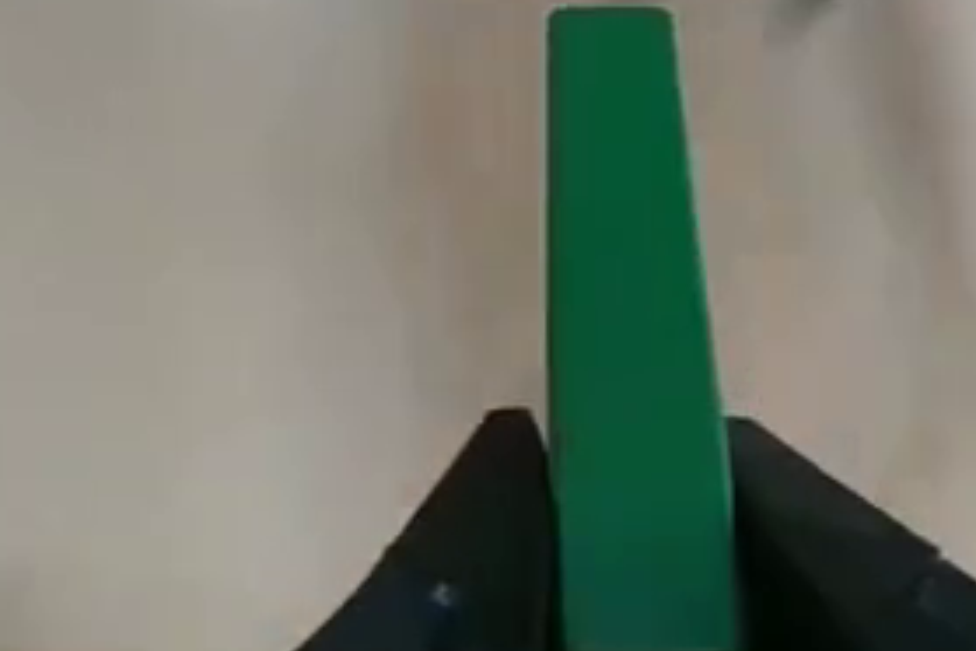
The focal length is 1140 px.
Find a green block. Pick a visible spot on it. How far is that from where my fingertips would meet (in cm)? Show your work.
Where the fingertips would meet: at (673, 464), depth ≈ 10.9 cm
Green block: at (634, 414), depth ≈ 8.9 cm
Forward = object depth − fingertip depth = 8.9 − 10.9 = -2.0 cm
Right of the fingertips ≈ -0.5 cm
Down from the fingertips ≈ -0.7 cm
Straight-line distance = √(forward² + right² + down²) = √((-2.0)² + (-0.5)² + (-0.7)²) = 2.2 cm
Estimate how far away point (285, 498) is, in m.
0.183
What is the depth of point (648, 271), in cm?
9.8
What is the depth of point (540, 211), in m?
0.216
